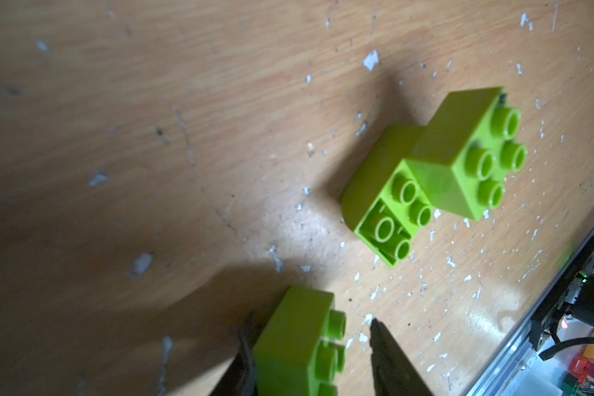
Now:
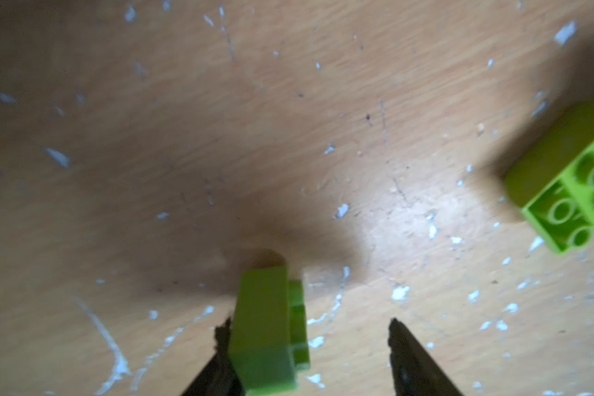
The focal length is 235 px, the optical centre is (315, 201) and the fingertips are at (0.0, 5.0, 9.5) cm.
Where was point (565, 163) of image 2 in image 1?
[383, 183]
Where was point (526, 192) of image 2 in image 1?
[356, 213]
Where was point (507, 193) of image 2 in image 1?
[342, 215]
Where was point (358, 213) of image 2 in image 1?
[172, 261]
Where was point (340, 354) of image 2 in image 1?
out of view
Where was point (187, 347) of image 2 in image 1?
out of view
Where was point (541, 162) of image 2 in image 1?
[367, 182]
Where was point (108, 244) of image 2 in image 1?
out of view
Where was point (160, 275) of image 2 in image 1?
out of view
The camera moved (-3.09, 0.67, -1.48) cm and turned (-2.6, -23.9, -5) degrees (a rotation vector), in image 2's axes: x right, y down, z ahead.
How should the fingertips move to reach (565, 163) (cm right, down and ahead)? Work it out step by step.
In image 1: (383, 183)
Lens distortion: small
With the camera's turn undone = (383, 183) rotated by (2.6, 23.9, 5) degrees = (515, 179)
Parallax in x = 515 - 565 = -50 px
Pixels from centre = 515 - 315 = 200 px
Depth = (focal length * move right - pixels from centre * move ahead) / parallax = (235 * (-3.09) - 200 * (-1.48)) / (-50) = (-726.15 - (-296)) / (-50) = -430.15 / (-50) = 8.6 cm
Right of the camera = (x - centre x) * depth / focal length = (565 - 315) * 8.6 / 235 = 9.1 cm
Down from the camera = (y - centre y) * depth / focal length = (163 - 201) * 8.6 / 235 = -1.4 cm
Offset = (right, down, depth) - fingertips = (9.1, -1.4, 8.6) - (0.0, 5.0, 9.5) = (9.1, -6.4, -0.9) cm
Would the fingertips close on that exact spot? no
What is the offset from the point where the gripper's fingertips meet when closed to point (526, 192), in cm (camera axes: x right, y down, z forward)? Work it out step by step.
In image 1: (356, 213)
Lens distortion: small
With the camera's turn undone = (356, 213) rotated by (2.6, 23.9, 5) degrees = (471, 212)
Parallax in x = 471 - 526 = -55 px
Pixels from centre = 471 - 315 = 156 px
Depth = (focal length * move right - pixels from centre * move ahead) / parallax = (235 * (-3.09) - 156 * (-1.48)) / (-55) = (-726.15 - (-230.88)) / (-55) = -495.27 / (-55) = 9.0 cm
Right of the camera = (x - centre x) * depth / focal length = (526 - 315) * 9.0 / 235 = 8.1 cm
Down from the camera = (y - centre y) * depth / focal length = (192 - 201) * 9.0 / 235 = -0.3 cm
Offset = (right, down, depth) - fingertips = (8.1, -0.3, 9.0) - (0.0, 5.0, 9.5) = (8.1, -5.3, -0.5) cm
Would the fingertips close on that exact spot? no
